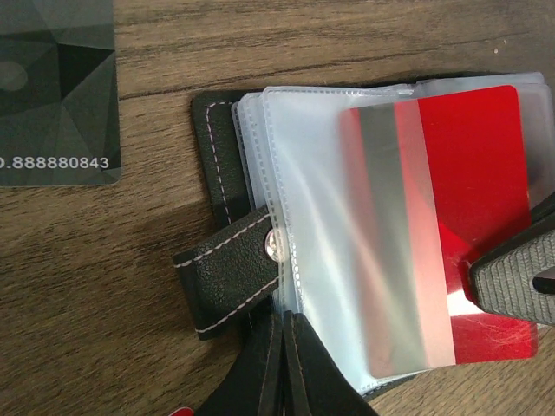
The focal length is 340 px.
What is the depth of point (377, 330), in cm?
10.3
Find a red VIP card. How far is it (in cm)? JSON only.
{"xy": [436, 164], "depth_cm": 10.7}
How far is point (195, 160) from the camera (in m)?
0.095
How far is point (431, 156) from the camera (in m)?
0.107
